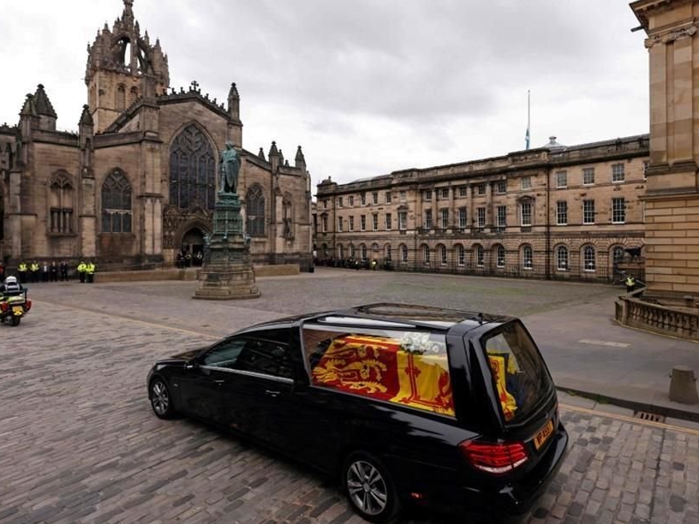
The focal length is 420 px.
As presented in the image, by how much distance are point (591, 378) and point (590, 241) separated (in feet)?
110

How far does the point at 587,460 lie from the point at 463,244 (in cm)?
4242

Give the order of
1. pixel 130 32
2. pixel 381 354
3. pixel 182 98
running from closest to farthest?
pixel 381 354 < pixel 182 98 < pixel 130 32

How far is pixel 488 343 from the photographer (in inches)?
132

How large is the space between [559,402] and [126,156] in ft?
129

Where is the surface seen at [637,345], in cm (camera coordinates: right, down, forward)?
(691, 200, 991)

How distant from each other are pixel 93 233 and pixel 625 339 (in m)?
36.8

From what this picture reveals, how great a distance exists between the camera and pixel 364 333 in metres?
3.82

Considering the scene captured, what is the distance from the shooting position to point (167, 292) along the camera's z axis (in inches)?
921

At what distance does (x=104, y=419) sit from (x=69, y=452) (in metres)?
0.95

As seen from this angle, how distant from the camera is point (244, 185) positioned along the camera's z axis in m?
43.6

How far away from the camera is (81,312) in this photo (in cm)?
1560

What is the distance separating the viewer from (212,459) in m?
4.56

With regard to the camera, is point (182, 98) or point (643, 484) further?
point (182, 98)

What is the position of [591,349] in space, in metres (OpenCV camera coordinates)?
(5.49, 1.99, 9.41)

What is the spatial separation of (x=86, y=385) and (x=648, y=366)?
10.2 meters

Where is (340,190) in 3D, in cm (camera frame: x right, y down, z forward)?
(-118, -1000, 5880)

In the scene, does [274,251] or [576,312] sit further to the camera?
[274,251]

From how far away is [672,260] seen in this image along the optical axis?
1417cm

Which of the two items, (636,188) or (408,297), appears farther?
(636,188)

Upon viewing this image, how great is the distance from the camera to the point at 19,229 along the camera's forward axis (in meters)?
31.2

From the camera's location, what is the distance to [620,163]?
34.4m

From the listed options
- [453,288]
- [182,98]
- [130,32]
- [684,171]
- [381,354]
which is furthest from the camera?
[130,32]
